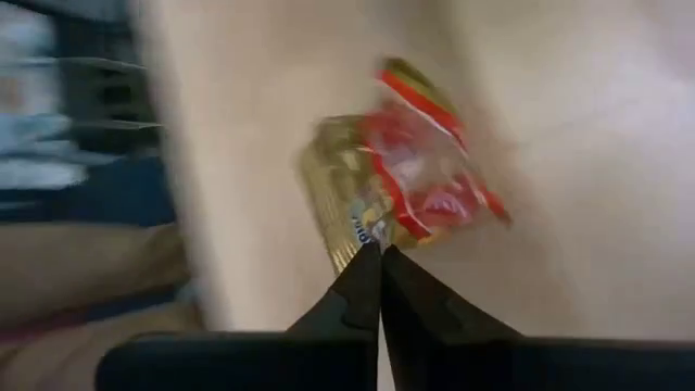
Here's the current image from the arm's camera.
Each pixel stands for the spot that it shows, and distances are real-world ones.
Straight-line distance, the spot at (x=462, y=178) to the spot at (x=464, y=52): 0.04 meters.
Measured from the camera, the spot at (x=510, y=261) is 0.11 meters away.
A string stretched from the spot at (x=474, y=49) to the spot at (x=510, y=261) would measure 0.07 meters.
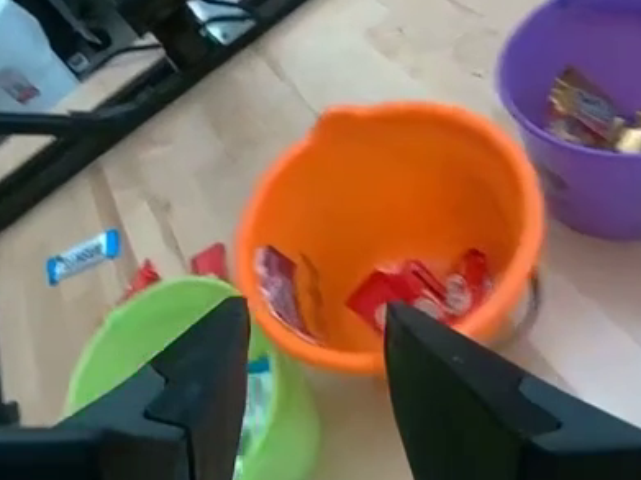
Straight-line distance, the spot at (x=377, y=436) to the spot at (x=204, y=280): 0.16 meters.
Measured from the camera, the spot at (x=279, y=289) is 0.33 meters away.
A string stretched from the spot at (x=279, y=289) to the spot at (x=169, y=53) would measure 0.42 meters.
